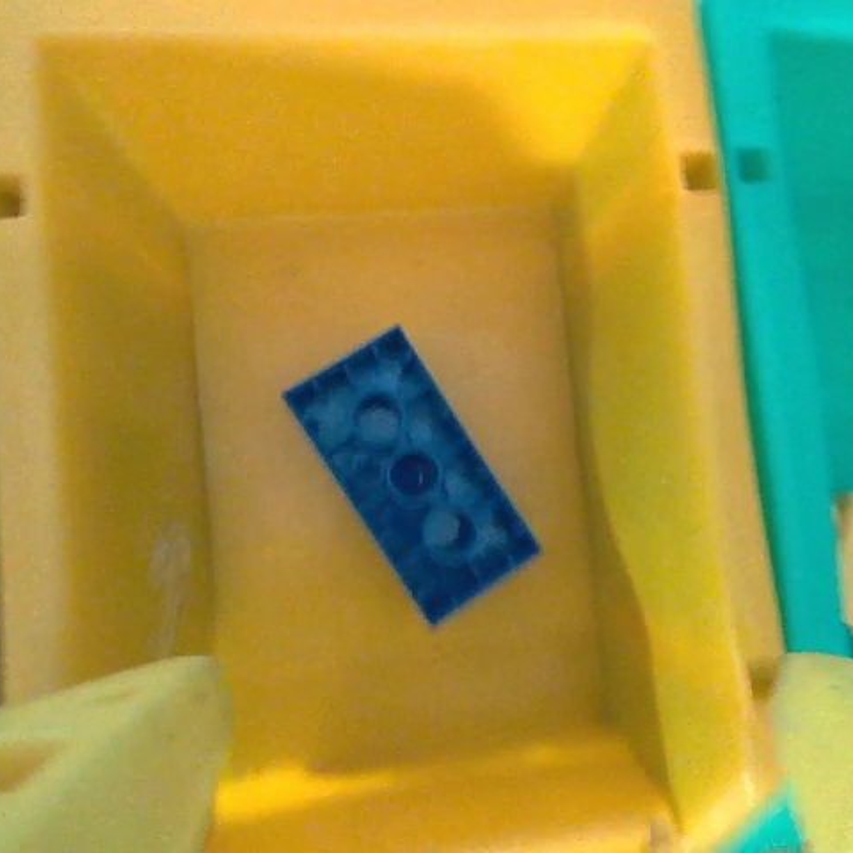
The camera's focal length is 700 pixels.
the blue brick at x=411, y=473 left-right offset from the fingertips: Left: 19 millimetres.
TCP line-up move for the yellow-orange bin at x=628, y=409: Right: 28 millimetres, then up: 11 millimetres.
